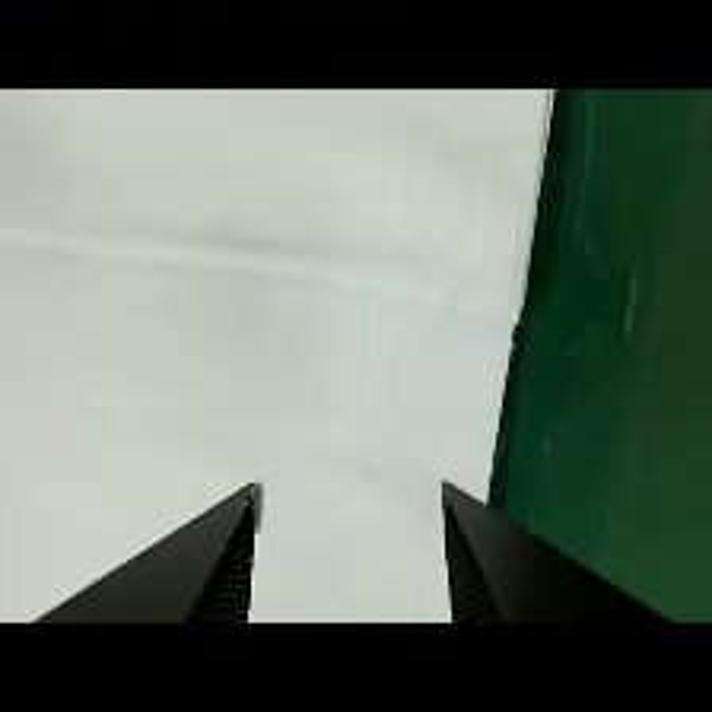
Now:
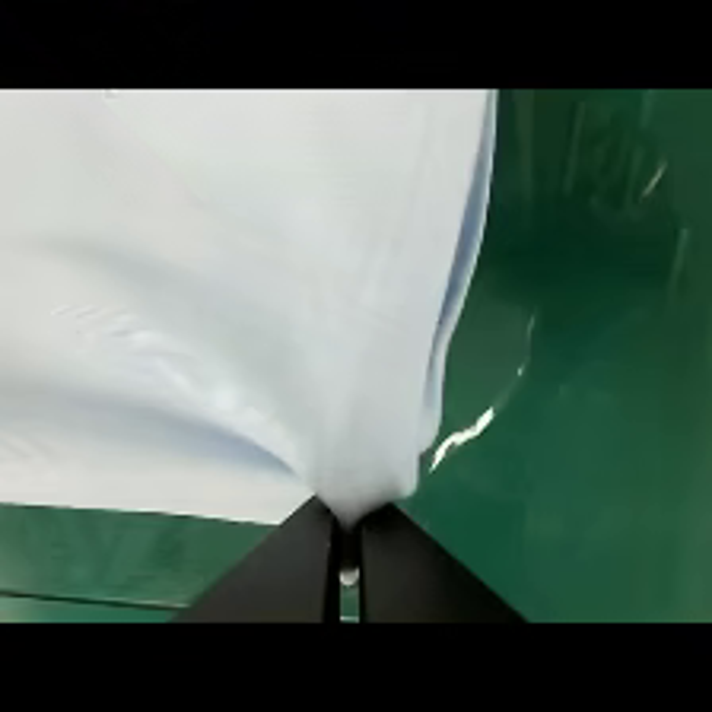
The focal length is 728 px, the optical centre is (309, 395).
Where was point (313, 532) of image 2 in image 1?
on the gripper
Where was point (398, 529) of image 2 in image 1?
on the gripper
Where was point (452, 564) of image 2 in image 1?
on the gripper
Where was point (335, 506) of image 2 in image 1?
on the gripper
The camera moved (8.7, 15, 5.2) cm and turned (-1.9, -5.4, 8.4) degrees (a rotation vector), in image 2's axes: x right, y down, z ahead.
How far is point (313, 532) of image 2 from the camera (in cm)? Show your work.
Match in image 1: it moves with the camera, so can't triangulate
Depth by eye ~ 13.6 cm
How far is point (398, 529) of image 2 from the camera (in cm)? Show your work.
Match in image 1: it moves with the camera, so can't triangulate
Depth by eye ~ 13.7 cm
